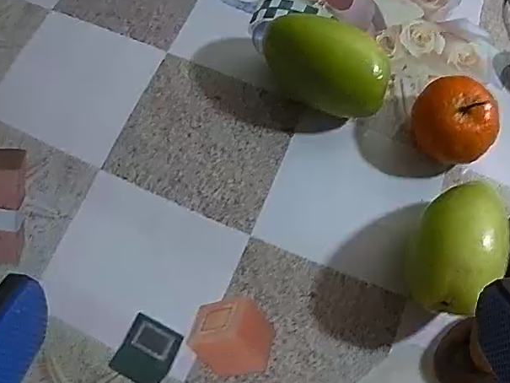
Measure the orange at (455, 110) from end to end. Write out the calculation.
Real size ≈ 3.5 cm
Edge pixels: (455, 75), (455, 163)
Size in pixels = 163 - 75 = 88 px
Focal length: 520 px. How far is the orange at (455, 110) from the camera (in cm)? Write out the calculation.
Depth = focal length · real size / size in pixels = 520 · 3.5 / 88 = 20.7 cm
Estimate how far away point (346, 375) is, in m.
0.174
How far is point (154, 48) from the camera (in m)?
0.232
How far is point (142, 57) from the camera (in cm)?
23.0
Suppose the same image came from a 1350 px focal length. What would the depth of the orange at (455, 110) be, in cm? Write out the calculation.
Depth = focal length · real size / size in pixels = 1350 · 3.5 / 88 = 53.7 cm
